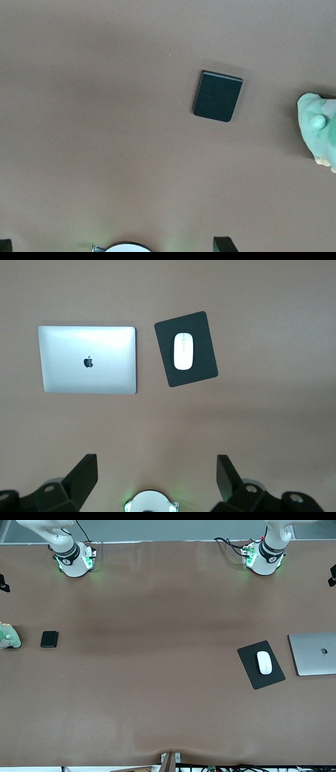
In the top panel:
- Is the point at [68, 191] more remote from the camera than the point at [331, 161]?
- yes
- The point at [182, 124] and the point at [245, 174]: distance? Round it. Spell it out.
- six inches
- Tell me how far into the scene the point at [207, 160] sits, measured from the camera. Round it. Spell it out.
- twenty-seven inches
